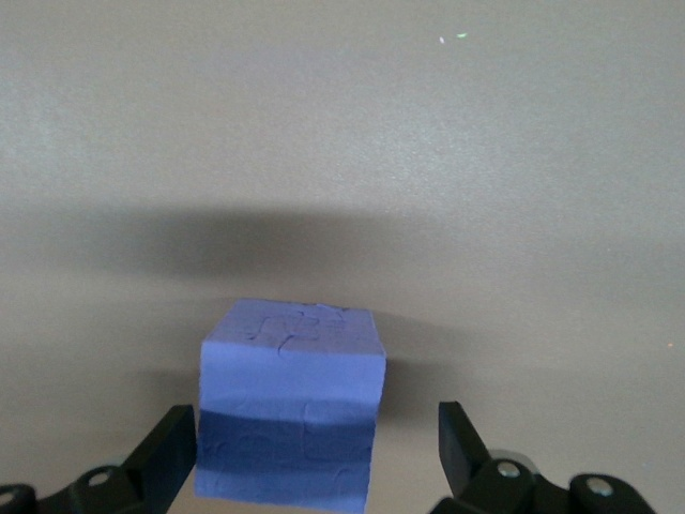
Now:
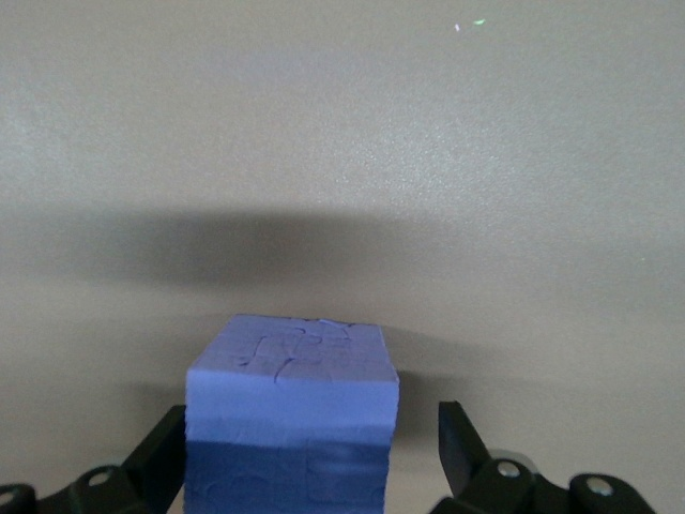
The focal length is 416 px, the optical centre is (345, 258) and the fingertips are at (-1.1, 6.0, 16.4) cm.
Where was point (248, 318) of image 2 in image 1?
[253, 301]
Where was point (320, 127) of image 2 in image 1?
[318, 130]
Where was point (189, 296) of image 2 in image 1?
[199, 282]
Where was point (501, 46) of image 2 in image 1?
[481, 57]
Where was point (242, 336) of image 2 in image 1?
[248, 316]
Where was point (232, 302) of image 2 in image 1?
[238, 288]
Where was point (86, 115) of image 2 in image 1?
[104, 118]
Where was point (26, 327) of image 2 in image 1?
[45, 314]
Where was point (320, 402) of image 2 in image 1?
[317, 372]
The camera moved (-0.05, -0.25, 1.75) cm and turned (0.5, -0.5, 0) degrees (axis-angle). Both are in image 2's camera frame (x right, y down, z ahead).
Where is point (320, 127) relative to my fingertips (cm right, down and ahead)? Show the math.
Same point in image 1: (318, 130)
Lens distortion: small
With the camera's turn undone = (318, 130) rotated by (-0.5, 0.5, 0) degrees = (322, 134)
Shift in y = 134 - 127 = 7 px, too small to triangulate
Depth by eye ≈ 16.2 cm
Right of the camera = (x - centre x) × depth / focal length = (320 - 345) × 16.2 / 416 = -1.0 cm
Down from the camera = (y - centre y) × depth / focal length = (127 - 258) × 16.2 / 416 = -5.1 cm
From the fingertips = (right, down, depth) - fingertips = (-1.0, -5.1, 16.2) - (-1.1, 6.0, 16.4) = (0.1, -11.1, -0.2) cm
Between the fingers? no
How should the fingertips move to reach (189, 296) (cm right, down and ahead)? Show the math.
Same point in image 1: (199, 282)
Lens distortion: small
With the camera's turn undone = (199, 282) rotated by (-0.5, 0.5, 0) degrees = (203, 286)
Shift in x = 203 - 189 = 14 px
Pixels from centre = 203 - 345 = -142 px
Depth = (focal length × move right - pixels from centre × move ahead) / shift = (416 × (-0.05) - (-142) × 1.75) / 14 = (-20.8 - (-248.5)) / 14 = 227.7 / 14 = 16.3 cm
Right of the camera = (x - centre x) × depth / focal length = (189 - 345) × 16.3 / 416 = -6.1 cm
Down from the camera = (y - centre y) × depth / focal length = (296 - 258) × 16.3 / 416 = 1.5 cm
From the fingertips = (right, down, depth) - fingertips = (-6.1, 1.5, 16.3) - (-1.1, 6.0, 16.4) = (-5.0, -4.5, -0.1) cm
Between the fingers? no
